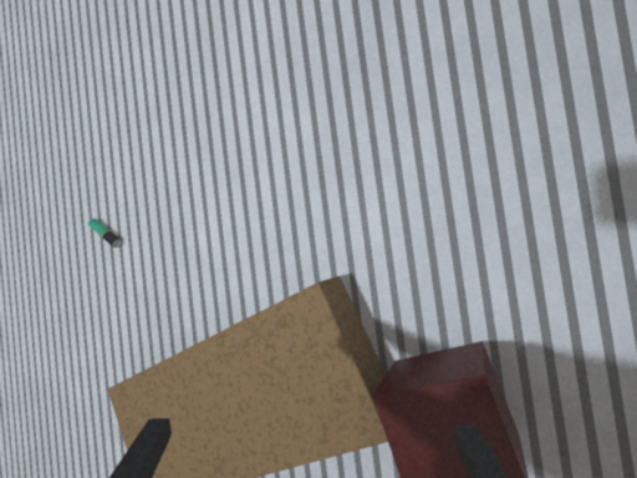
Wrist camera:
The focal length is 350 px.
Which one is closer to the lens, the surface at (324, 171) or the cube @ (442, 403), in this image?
Comparing how far the surface at (324, 171) and the cube @ (442, 403) are from the camera, the nearer is the cube @ (442, 403).
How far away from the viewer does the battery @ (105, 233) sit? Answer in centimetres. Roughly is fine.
The depth of the battery @ (105, 233) is 35 centimetres.
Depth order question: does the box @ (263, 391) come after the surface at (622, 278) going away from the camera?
Yes.
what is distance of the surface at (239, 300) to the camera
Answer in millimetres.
In camera coordinates, the surface at (239, 300) has a depth of 297 millimetres.
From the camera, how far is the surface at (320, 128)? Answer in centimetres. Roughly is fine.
The z-distance from the camera to the surface at (320, 128) is 26 centimetres.
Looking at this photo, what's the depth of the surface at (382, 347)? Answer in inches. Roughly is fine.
The depth of the surface at (382, 347) is 10 inches.
